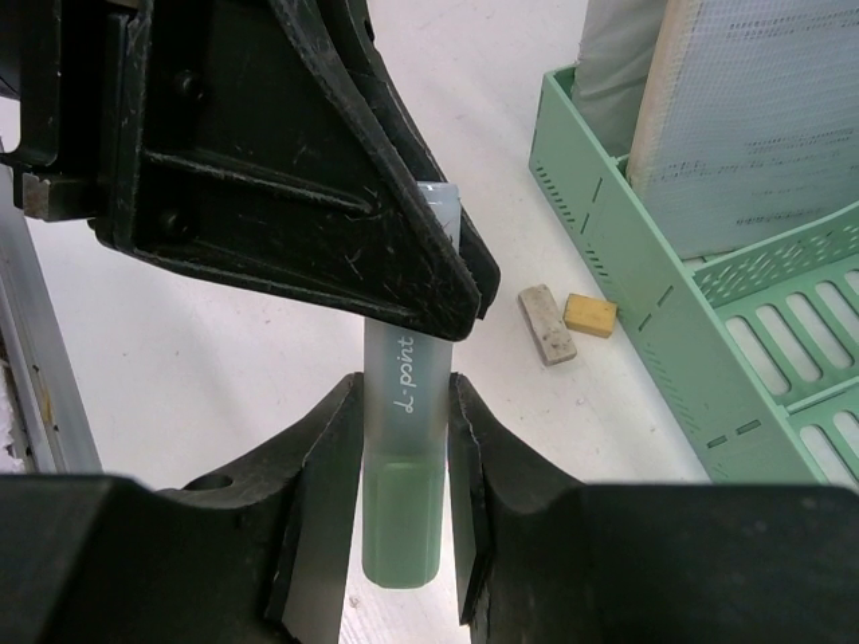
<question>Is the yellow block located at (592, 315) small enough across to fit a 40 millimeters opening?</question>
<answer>Yep.</answer>
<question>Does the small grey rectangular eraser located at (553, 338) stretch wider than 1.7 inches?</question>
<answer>Nope.</answer>
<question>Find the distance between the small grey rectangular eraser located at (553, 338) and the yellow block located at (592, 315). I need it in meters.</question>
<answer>0.031</answer>
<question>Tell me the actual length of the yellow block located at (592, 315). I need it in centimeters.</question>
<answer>3.2</answer>
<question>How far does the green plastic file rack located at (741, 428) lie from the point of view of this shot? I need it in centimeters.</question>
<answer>26.8</answer>
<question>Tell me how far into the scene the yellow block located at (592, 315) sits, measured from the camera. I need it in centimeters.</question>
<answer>34.7</answer>
